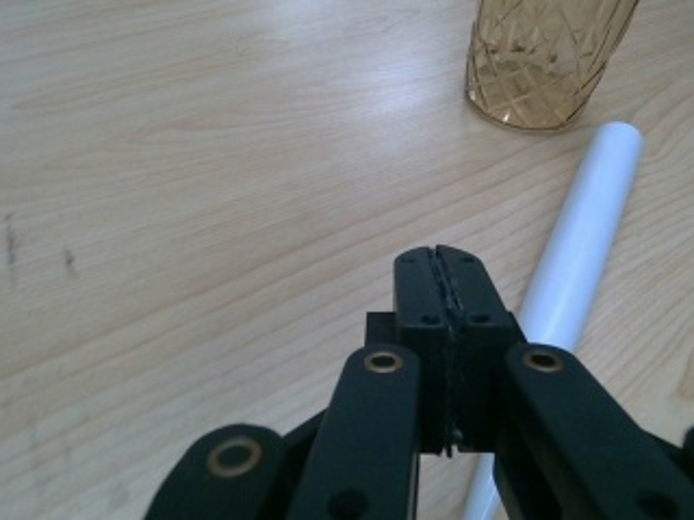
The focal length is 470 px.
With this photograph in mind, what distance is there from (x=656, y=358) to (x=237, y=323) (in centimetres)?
16.5

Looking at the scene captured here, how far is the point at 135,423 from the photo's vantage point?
166 mm

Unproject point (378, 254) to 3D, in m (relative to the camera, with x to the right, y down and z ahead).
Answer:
(0.014, -0.002, 0.205)

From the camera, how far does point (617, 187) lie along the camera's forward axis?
0.655 ft

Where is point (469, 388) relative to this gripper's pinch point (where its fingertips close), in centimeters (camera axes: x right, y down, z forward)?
(0.2, 1.4, -3.6)

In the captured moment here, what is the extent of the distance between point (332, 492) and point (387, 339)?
0.038m

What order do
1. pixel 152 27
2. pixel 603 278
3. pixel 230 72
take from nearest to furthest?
pixel 603 278 < pixel 230 72 < pixel 152 27

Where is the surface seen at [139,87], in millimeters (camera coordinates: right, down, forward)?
(-116, -97, 275)

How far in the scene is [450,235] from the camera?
211 millimetres

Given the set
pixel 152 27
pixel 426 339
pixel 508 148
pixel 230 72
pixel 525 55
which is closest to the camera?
pixel 426 339

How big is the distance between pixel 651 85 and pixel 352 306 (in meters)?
0.243

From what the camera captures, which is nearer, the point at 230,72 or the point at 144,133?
the point at 144,133

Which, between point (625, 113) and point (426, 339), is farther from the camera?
point (625, 113)

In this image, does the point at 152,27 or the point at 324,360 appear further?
the point at 152,27

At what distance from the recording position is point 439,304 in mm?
83

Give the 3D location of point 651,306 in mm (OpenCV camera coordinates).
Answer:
(128, 20, 188)

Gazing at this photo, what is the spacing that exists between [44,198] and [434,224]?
7.09 inches

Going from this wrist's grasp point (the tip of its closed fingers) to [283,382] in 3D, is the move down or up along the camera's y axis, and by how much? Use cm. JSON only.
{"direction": "down", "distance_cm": 3.7}

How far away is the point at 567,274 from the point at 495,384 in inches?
4.66

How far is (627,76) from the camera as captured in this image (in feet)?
0.928

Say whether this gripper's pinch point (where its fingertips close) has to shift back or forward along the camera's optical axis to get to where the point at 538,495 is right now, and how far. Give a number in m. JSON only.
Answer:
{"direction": "back", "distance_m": 0.050}

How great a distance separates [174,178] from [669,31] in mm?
345

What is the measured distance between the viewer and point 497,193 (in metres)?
0.226

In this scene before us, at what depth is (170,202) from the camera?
224mm

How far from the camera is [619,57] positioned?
296 millimetres

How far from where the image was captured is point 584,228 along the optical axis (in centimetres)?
18.6

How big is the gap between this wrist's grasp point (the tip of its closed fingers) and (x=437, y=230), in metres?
0.105
